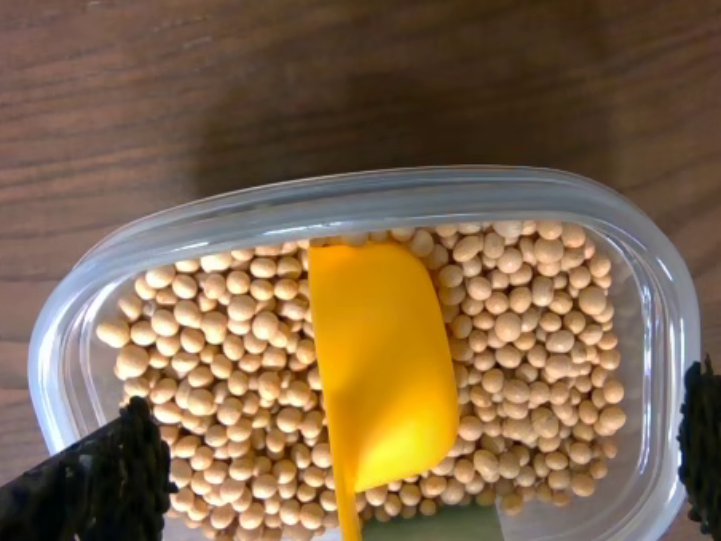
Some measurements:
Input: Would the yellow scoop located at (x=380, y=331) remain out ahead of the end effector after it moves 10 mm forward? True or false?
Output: true
